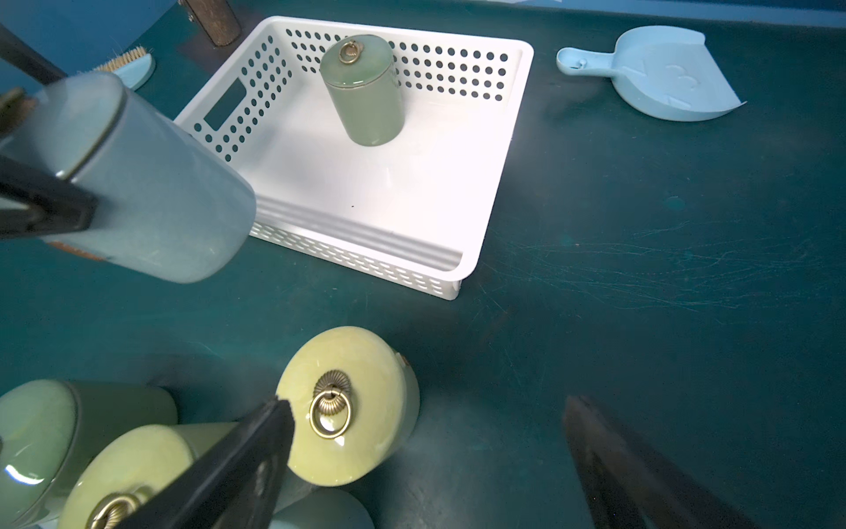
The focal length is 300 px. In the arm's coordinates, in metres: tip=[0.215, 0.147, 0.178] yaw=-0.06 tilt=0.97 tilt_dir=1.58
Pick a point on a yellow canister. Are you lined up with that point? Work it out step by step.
Yellow canister: at (348, 402)
Going straight down, the gripper lands at: (445, 426)
Gap right in the image ≈ -0.052 m
Gap up in the image ≈ 0.011 m
Image right, in the arm's axes = (cos(yaw), sin(yaw)) = (cos(-0.06), sin(-0.06)) = (0.998, -0.060)
Image up, in the arm's axes = (-sin(yaw), cos(yaw)) = (0.060, 0.998)
Move = gap right · image right + gap up · image up = -0.052 · (0.998, -0.060) + 0.011 · (0.060, 0.998) = (-0.051, 0.014) m
Goal = tip + move = (0.215, 0.147) + (-0.051, 0.014) = (0.164, 0.161) m
Distance to move = √((-0.051)² + 0.014²) = 0.053 m
Lined up (within 0.02 m)? 0.053 ≥ 0.02, so no
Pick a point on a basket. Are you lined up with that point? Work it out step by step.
Basket: at (366, 261)
Going straight down, the gripper lands at: (445, 426)
Gap right in the image ≈ -0.064 m
Gap up in the image ≈ 0.120 m
Image right, in the arm's axes = (cos(yaw), sin(yaw)) = (cos(-0.06), sin(-0.06)) = (0.998, -0.060)
Image up, in the arm's axes = (-sin(yaw), cos(yaw)) = (0.060, 0.998)
Move = gap right · image right + gap up · image up = -0.064 · (0.998, -0.060) + 0.120 · (0.060, 0.998) = (-0.057, 0.124) m
Goal = tip + move = (0.215, 0.147) + (-0.057, 0.124) = (0.158, 0.271) m
Distance to move = √((-0.057)² + 0.124²) = 0.136 m
Lined up (within 0.02 m)? 0.136 ≥ 0.02, so no
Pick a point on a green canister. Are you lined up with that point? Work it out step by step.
Green canister: at (366, 96)
Going straight down, the gripper lands at: (445, 426)
Gap right in the image ≈ -0.072 m
Gap up in the image ≈ 0.288 m
Image right, in the arm's axes = (cos(yaw), sin(yaw)) = (cos(-0.06), sin(-0.06)) = (0.998, -0.060)
Image up, in the arm's axes = (-sin(yaw), cos(yaw)) = (0.060, 0.998)
Move = gap right · image right + gap up · image up = -0.072 · (0.998, -0.060) + 0.288 · (0.060, 0.998) = (-0.055, 0.292) m
Goal = tip + move = (0.215, 0.147) + (-0.055, 0.292) = (0.160, 0.439) m
Distance to move = √((-0.055)² + 0.292²) = 0.297 m
Lined up (within 0.02 m)? 0.297 ≥ 0.02, so no
